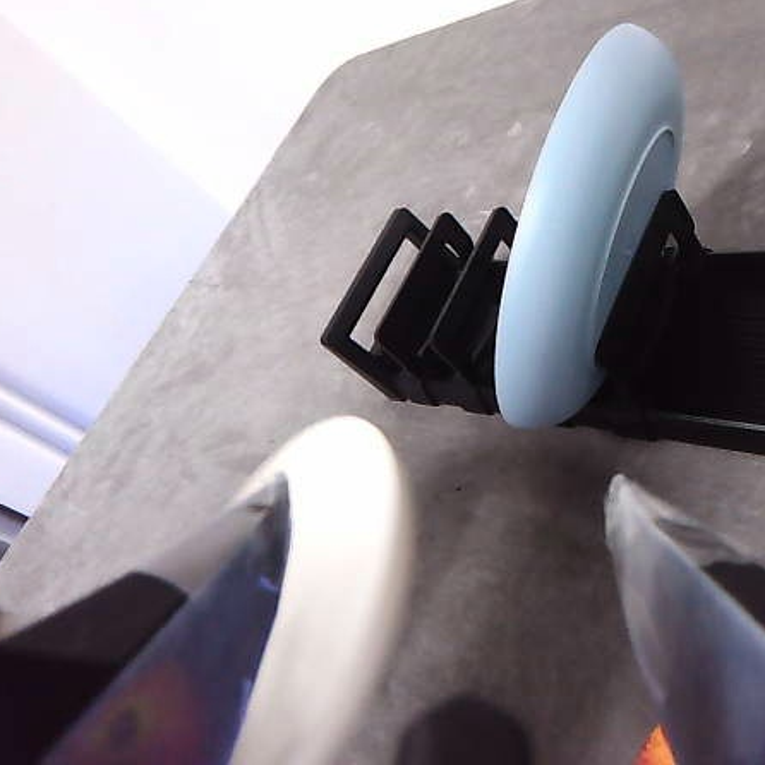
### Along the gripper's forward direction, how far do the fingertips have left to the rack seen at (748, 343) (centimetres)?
26.6 cm

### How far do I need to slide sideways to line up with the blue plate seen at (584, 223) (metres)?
right 0.051 m

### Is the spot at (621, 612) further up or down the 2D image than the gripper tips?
down

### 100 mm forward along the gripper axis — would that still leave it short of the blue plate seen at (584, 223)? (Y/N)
Y

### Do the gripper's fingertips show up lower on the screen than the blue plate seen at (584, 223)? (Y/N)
Y

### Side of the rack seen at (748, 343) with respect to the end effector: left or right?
right

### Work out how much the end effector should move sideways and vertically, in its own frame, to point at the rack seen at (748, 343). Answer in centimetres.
right 15.6 cm, then down 7.1 cm

